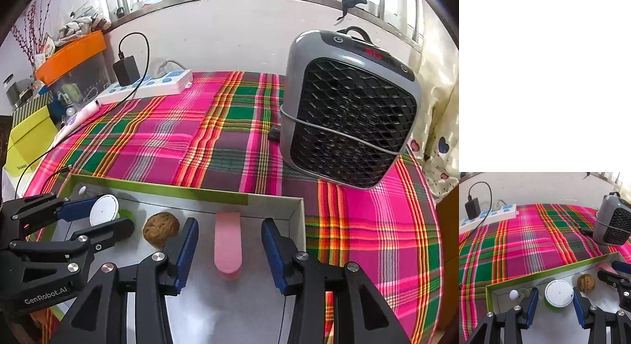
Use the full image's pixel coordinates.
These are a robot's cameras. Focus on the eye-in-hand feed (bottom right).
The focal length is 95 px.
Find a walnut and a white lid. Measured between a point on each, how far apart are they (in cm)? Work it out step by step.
Walnut: at (586, 283), depth ≈ 12.7 cm
White lid: at (559, 295), depth ≈ 10.3 cm
Offset in the image plane ≈ 4.0 cm
Depth offset = 12.7 - 10.3 = 2.4 cm
Total distance = sqrt(offset in the image plane^2 + depth offset^2) = sqrt(4.0^2 + 2.4^2) = 4.7 cm
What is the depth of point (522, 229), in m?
0.214
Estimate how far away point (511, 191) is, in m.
0.287
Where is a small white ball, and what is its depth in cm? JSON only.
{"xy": [513, 294], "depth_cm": 10.4}
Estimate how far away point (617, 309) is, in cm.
13.0
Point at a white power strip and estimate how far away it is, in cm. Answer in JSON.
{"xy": [488, 217], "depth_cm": 20.4}
